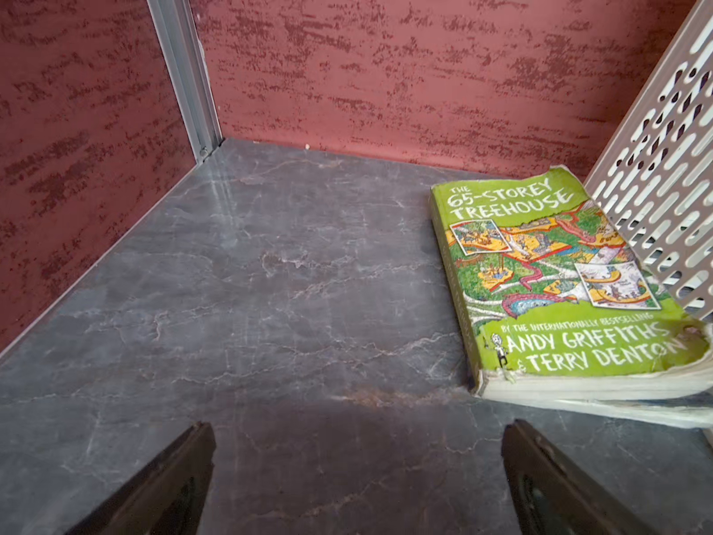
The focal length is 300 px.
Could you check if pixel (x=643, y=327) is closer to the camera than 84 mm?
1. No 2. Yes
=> 1
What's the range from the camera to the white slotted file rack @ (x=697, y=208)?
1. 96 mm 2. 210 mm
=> 2
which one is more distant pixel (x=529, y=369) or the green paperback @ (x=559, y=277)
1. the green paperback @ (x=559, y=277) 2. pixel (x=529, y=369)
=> 1
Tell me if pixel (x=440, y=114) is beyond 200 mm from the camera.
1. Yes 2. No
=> 1
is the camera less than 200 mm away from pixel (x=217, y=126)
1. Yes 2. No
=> 2
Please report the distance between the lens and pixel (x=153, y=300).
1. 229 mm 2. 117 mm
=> 1
